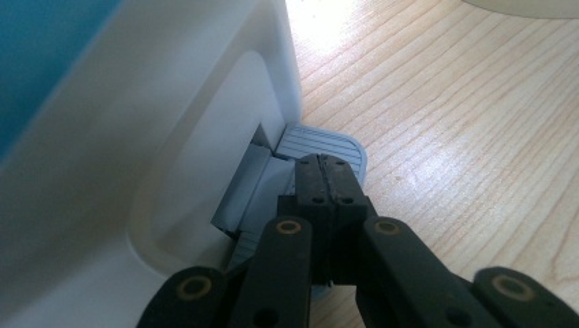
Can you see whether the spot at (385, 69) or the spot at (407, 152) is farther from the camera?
spot at (385, 69)
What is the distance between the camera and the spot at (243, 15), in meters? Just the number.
0.075
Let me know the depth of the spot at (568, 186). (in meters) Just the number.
0.114
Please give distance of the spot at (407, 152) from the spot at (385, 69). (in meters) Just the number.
0.052
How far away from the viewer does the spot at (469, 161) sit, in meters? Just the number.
0.127
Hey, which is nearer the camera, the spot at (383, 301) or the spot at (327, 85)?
spot at (383, 301)
